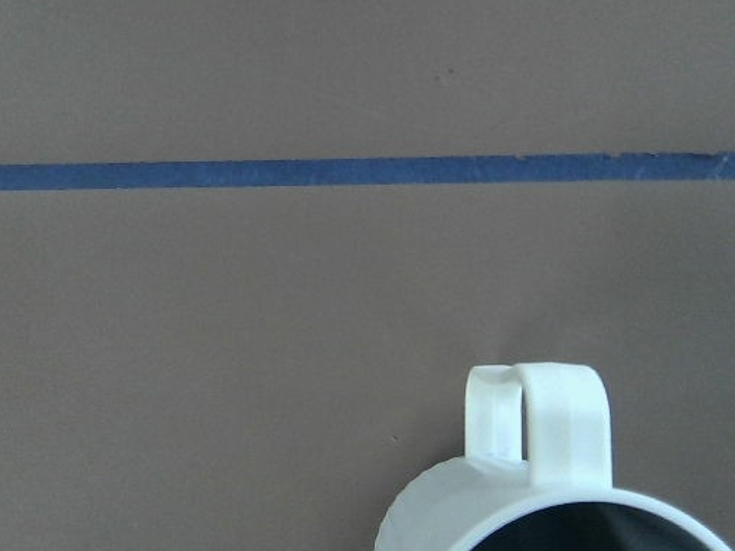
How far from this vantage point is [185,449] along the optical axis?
241 mm

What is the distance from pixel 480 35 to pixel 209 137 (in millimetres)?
106

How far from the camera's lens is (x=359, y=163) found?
247 mm

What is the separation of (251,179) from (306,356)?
0.068 m

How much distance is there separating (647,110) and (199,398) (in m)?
0.192

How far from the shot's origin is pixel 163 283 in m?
0.246

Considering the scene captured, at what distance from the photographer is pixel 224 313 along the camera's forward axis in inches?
9.62

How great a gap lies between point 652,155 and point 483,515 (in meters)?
0.147

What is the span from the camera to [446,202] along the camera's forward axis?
24.4 centimetres

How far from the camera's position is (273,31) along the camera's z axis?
25.2cm

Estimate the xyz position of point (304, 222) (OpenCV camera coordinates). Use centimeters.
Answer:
(-2.3, -1.9, 24.6)

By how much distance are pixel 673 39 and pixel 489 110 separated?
7.0 centimetres

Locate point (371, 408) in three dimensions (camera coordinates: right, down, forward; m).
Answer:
(0.001, 0.048, 0.239)

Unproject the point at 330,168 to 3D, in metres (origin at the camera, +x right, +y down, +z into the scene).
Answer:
(-0.014, -0.039, 0.247)

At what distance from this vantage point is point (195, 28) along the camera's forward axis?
0.254 meters

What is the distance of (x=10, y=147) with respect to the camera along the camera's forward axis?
0.831 feet

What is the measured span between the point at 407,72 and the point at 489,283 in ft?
0.271

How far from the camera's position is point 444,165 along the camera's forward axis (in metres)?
0.245
